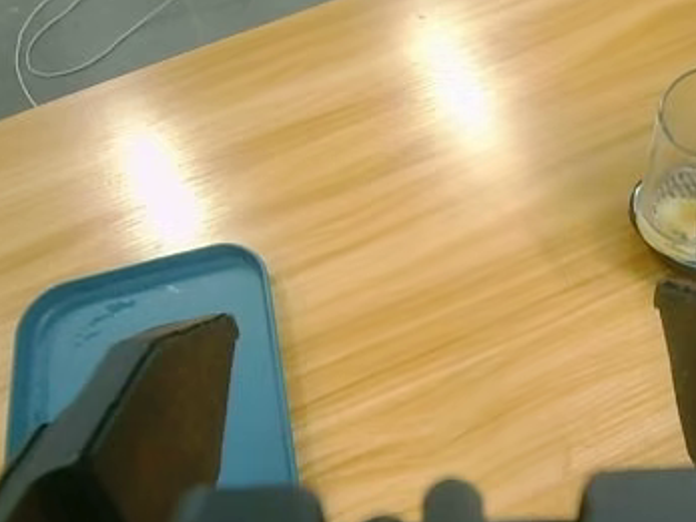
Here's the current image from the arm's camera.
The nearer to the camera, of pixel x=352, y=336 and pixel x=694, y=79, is pixel x=694, y=79.
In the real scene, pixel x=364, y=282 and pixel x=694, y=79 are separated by 9 in, point to point.
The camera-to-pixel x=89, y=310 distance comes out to 17 in.
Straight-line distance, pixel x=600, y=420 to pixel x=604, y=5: 15 in.
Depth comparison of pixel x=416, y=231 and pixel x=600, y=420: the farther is pixel x=416, y=231.
